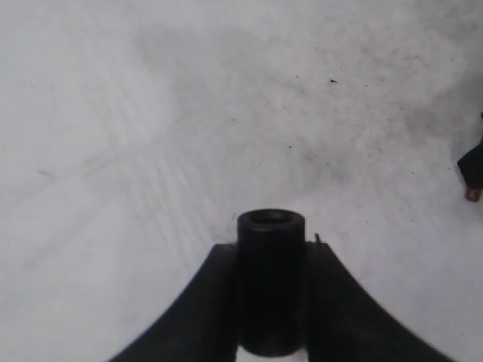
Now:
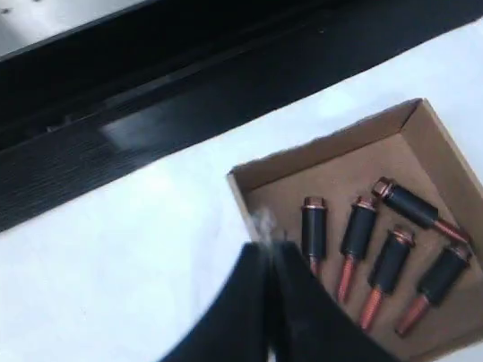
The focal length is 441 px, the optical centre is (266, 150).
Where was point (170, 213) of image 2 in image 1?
out of view
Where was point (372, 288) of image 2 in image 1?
out of view
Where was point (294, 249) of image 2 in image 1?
on the gripper
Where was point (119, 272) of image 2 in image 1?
out of view
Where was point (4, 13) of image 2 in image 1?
out of view
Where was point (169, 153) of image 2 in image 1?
out of view
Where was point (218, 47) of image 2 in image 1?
out of view
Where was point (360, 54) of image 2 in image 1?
out of view
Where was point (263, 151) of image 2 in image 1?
out of view
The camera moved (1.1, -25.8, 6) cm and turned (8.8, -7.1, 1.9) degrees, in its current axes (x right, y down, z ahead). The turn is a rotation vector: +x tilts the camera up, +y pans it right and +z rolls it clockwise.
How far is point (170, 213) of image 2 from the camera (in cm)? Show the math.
In image 1: out of view, so can't triangulate
Estimated depth: about 34.6 cm
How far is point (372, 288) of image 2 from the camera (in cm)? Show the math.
In image 1: out of view, so can't triangulate
Estimated depth: about 32.0 cm
